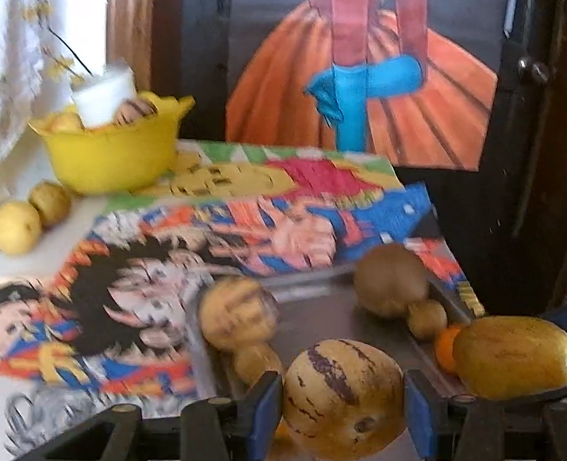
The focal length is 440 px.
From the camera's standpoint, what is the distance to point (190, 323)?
293 mm

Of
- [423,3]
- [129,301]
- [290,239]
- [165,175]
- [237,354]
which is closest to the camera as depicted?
[237,354]

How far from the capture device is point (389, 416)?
0.140m

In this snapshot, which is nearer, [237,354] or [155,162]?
[237,354]

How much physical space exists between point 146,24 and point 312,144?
0.445 m

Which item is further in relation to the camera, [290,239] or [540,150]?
[540,150]

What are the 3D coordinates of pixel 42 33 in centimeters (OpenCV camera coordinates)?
(-31.9, -26.0, 46.7)

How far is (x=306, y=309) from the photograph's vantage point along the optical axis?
0.324m

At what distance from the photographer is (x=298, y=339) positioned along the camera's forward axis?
29.5 centimetres

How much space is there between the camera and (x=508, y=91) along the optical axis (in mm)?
882

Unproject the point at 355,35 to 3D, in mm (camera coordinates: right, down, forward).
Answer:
(134, -397, 819)

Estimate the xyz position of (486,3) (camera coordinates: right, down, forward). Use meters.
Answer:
(0.420, -0.510, 0.788)

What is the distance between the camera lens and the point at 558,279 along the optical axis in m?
0.813

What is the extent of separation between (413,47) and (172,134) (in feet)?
1.865

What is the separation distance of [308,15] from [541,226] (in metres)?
0.699

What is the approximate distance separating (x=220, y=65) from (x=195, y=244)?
0.540 m

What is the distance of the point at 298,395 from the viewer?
0.145m

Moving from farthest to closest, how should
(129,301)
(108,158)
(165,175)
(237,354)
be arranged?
1. (165,175)
2. (108,158)
3. (129,301)
4. (237,354)

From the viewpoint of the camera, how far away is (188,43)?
805 mm

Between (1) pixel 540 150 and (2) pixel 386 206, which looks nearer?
(2) pixel 386 206

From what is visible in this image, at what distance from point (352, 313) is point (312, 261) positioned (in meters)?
0.083

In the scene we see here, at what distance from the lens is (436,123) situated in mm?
912

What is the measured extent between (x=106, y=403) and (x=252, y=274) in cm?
17.5
